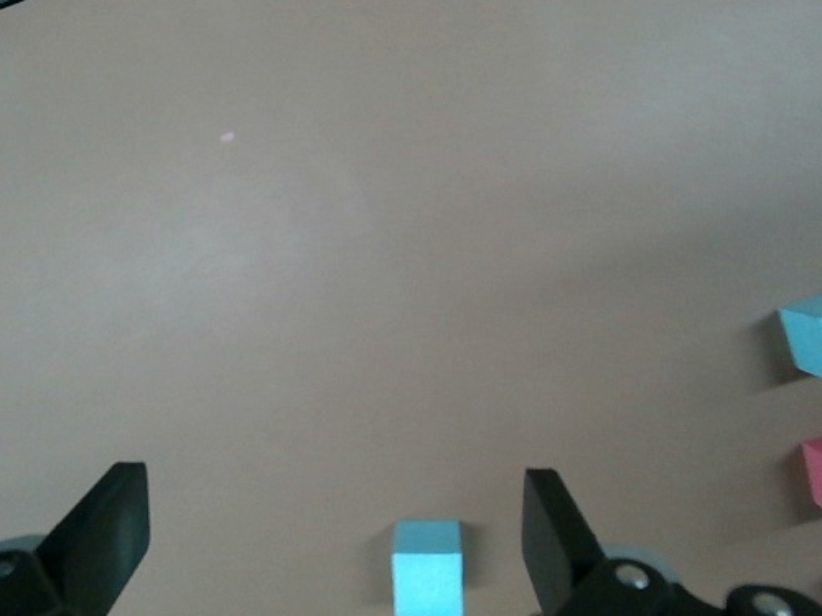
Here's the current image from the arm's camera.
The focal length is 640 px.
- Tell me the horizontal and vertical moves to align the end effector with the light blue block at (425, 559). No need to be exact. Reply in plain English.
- 5 centimeters to the right and 23 centimeters down should do it.
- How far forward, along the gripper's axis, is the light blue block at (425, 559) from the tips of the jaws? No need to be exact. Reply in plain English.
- Approx. 37 centimeters.
